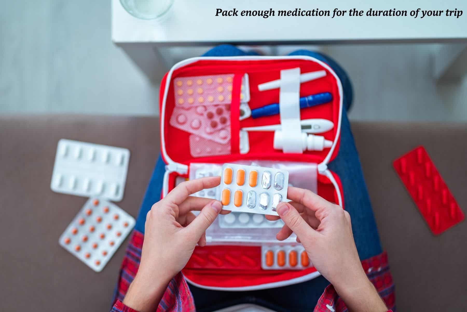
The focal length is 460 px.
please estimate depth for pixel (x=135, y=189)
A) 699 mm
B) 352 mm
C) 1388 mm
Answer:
A
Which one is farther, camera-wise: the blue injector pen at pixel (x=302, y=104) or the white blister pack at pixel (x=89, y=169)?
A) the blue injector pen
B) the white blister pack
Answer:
B
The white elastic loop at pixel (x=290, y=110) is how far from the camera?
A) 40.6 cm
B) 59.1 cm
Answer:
B
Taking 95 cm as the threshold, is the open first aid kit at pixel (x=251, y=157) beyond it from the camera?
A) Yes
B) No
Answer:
B
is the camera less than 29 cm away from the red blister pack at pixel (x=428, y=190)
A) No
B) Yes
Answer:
A
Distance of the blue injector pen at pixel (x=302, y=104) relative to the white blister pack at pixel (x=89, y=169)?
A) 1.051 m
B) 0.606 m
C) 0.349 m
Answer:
C
